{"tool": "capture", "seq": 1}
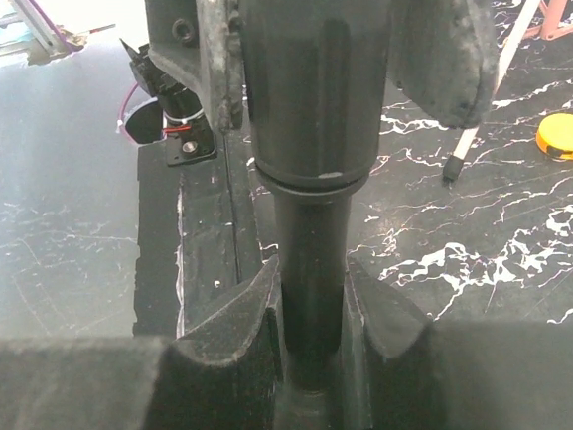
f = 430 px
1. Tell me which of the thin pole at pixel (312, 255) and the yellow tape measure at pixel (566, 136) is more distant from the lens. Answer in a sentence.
Ranking the thin pole at pixel (312, 255) and the yellow tape measure at pixel (566, 136) by depth, the farther comes out as the yellow tape measure.
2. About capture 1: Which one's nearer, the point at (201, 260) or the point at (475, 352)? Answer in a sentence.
Depth-wise, of the point at (201, 260) and the point at (475, 352), the nearer is the point at (475, 352).
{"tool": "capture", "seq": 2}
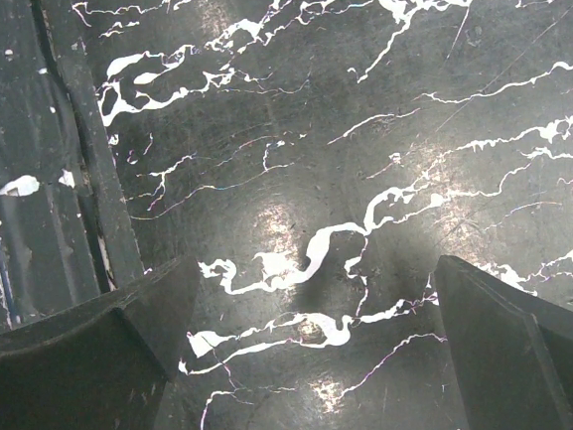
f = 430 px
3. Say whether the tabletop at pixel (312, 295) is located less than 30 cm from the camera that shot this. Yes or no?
Yes
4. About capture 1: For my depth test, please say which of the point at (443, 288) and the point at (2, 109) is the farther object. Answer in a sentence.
Of the pair the point at (443, 288) and the point at (2, 109), the one farther out is the point at (2, 109).
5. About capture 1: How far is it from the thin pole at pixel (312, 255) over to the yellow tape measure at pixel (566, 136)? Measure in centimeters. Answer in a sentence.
The actual distance between the thin pole at pixel (312, 255) and the yellow tape measure at pixel (566, 136) is close to 49.7 cm.
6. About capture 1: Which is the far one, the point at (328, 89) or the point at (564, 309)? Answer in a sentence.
Comparing the point at (564, 309) and the point at (328, 89), the more distant object is the point at (564, 309).
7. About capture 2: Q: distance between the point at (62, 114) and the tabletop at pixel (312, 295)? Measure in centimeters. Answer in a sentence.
The straight-line distance between the point at (62, 114) and the tabletop at pixel (312, 295) is 20.1 cm.
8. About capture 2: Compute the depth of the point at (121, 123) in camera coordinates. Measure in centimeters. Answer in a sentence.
The z-distance from the camera to the point at (121, 123) is 27.5 cm.
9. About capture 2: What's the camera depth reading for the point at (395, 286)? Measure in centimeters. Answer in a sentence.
The estimated depth of the point at (395, 286) from the camera is 23.2 cm.
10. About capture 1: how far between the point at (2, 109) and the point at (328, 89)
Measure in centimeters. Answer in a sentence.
The real-world distance between the point at (2, 109) and the point at (328, 89) is approximately 85.3 cm.
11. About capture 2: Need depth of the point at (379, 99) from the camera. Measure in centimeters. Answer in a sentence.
The camera sees the point at (379, 99) at a depth of 23.8 cm.
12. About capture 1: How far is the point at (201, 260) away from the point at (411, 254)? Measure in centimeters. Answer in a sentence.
From the point at (201, 260) to the point at (411, 254) it is 23.9 cm.
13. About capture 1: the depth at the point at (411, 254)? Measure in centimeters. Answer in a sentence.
The distance between the camera and the point at (411, 254) comes out to 45.4 cm.
